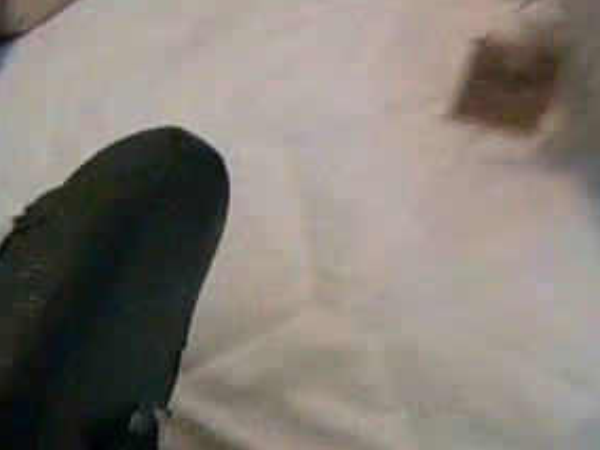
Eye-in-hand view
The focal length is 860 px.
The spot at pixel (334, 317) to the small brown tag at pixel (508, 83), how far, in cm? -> It comes to 12.3 cm.
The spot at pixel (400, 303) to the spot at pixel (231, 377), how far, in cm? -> It comes to 9.2 cm.
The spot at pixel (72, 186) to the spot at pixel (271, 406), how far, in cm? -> It comes to 31.4 cm.
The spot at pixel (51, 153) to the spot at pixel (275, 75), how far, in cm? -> It comes to 13.5 cm.
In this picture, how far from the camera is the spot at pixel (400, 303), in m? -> Close to 0.361 m.
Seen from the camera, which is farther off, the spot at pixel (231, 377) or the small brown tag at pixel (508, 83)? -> The spot at pixel (231, 377), by depth.
